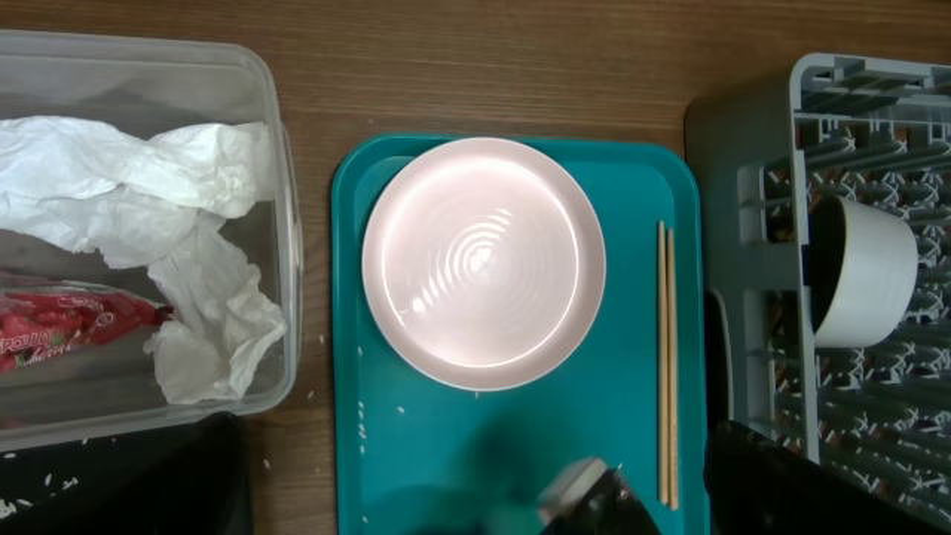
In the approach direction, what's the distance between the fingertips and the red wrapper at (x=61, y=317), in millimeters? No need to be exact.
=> Close to 135 mm.
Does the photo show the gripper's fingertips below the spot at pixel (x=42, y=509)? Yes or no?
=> No.
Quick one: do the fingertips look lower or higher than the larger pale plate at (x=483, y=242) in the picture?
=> In the picture, the fingertips appear lower than the larger pale plate at (x=483, y=242).
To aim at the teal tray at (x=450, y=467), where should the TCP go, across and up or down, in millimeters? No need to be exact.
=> 20 mm left and 225 mm down, then it's aligned.
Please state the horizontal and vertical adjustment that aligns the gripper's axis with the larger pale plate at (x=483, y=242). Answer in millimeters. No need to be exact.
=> Aligning the claw with the larger pale plate at (x=483, y=242) in the tool frame takes 5 mm right and 75 mm down.
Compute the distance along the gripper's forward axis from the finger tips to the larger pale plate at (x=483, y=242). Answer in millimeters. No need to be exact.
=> Something like 276 mm.
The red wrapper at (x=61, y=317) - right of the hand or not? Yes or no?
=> No
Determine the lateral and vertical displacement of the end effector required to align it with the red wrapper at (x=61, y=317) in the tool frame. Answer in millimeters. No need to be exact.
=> Aligning the claw with the red wrapper at (x=61, y=317) in the end effector's frame takes 210 mm left and 56 mm down.
